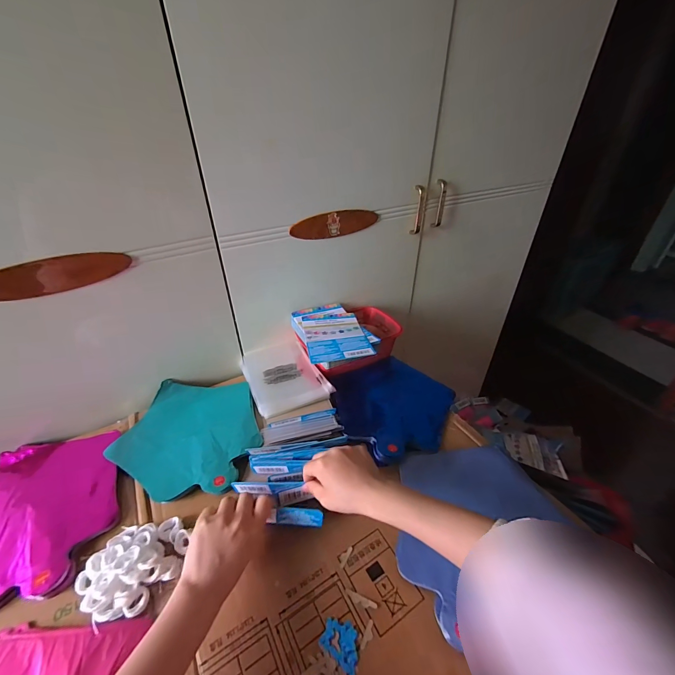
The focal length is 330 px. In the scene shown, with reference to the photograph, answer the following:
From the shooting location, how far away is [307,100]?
63.7cm

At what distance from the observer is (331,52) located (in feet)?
1.951

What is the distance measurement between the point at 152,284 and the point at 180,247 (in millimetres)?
85

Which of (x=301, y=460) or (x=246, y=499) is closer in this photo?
(x=246, y=499)

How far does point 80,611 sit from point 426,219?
87.0 cm

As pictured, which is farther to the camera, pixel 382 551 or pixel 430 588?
pixel 382 551

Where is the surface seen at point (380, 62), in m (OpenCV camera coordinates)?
(0.078, -0.496, 0.592)

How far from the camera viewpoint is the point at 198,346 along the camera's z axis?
66.8cm

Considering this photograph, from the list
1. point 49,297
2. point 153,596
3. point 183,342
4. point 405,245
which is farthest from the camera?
point 405,245

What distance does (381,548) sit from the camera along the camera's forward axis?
429 millimetres

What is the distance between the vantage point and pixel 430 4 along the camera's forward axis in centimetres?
54.5

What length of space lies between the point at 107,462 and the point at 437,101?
86.0 cm

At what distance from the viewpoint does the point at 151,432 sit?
1.867ft

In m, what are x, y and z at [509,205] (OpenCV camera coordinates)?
(0.559, -0.430, 1.066)

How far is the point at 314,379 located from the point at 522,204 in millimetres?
886

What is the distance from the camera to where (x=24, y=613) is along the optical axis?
0.376 meters

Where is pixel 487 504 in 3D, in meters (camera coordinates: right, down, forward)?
(0.224, 0.249, 0.488)

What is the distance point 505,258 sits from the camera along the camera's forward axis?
115.5cm

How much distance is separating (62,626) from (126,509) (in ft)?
0.414

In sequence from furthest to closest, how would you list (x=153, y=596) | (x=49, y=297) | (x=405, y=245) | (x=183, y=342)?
(x=405, y=245) > (x=183, y=342) > (x=49, y=297) > (x=153, y=596)

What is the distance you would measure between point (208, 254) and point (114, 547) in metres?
0.475

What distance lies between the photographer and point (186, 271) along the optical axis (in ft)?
2.037

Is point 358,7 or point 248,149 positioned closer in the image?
point 358,7
